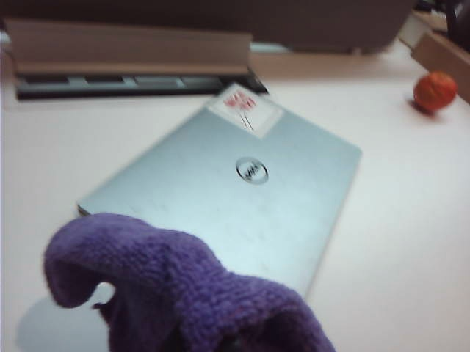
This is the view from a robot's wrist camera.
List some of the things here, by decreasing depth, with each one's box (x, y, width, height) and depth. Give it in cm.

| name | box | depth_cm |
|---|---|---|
| cardboard box | [398, 10, 49, 38] | 90.6 |
| cardboard box | [411, 33, 59, 70] | 84.6 |
| black monitor | [0, 0, 416, 51] | 67.9 |
| orange round fruit | [413, 71, 45, 40] | 64.9 |
| cardboard box | [6, 18, 246, 56] | 46.9 |
| silver laptop | [79, 97, 282, 199] | 37.9 |

